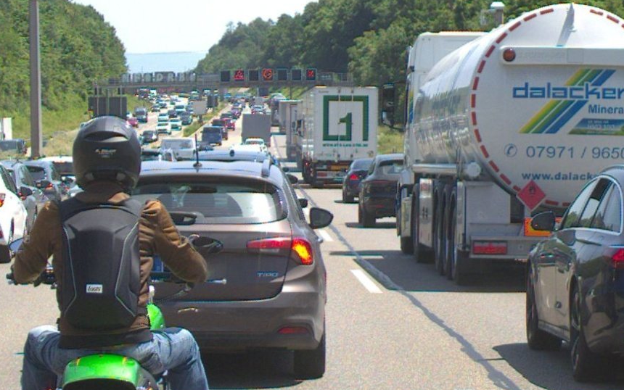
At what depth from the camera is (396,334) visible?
21.1m

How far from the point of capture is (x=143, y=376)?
9330 mm

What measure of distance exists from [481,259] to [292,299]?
45.2 ft

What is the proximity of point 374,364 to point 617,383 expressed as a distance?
101 inches

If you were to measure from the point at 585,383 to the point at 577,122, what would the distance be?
12114 millimetres

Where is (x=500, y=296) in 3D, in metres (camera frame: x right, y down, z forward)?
(2.05, 1.10, 27.12)

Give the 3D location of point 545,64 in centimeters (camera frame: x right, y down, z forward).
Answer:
(270, -150, 2883)

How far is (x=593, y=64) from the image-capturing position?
28.7 meters

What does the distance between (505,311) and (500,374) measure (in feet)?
24.2

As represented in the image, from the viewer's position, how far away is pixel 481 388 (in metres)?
16.4

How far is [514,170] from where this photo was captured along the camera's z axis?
29.2 metres

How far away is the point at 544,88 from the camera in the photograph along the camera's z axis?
28822 mm

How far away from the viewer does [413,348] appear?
19.7 metres

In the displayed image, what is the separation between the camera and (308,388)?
53.0ft

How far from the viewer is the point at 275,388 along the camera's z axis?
16124 mm

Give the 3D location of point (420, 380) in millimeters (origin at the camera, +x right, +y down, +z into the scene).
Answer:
(743, 1261, 17055)
